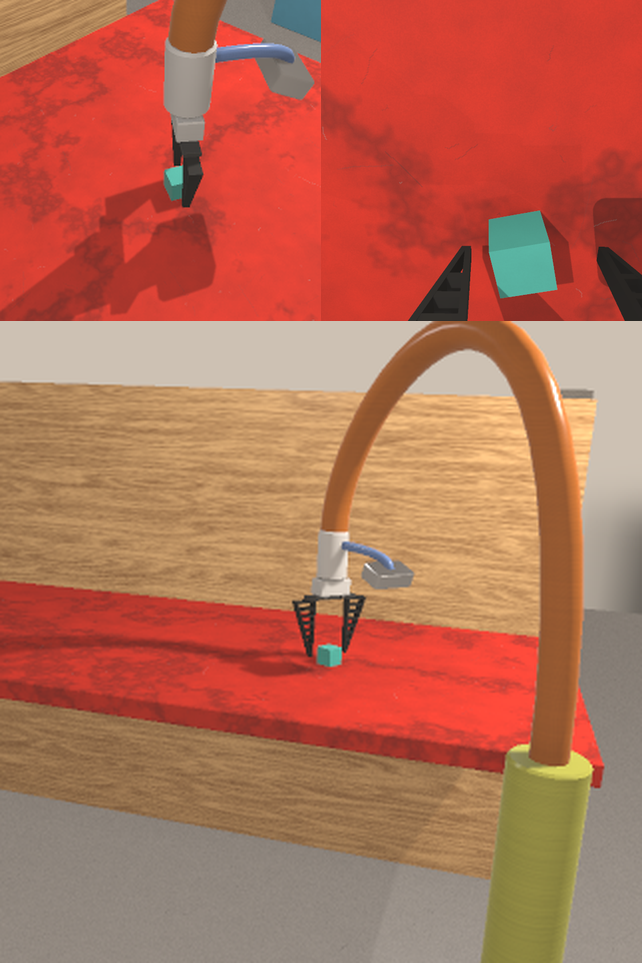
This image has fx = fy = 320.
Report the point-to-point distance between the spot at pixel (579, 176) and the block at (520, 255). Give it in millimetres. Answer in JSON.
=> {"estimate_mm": 50}
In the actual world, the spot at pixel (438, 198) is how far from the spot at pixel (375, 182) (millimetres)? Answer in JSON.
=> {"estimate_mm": 34}
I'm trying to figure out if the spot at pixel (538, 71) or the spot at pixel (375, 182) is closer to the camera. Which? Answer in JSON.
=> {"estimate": "spot at pixel (538, 71)"}
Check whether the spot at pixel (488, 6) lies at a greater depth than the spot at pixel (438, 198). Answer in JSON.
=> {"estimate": false}
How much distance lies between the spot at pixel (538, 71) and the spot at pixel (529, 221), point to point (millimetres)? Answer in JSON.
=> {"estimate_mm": 74}
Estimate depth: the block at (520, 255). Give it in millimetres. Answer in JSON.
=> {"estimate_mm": 146}
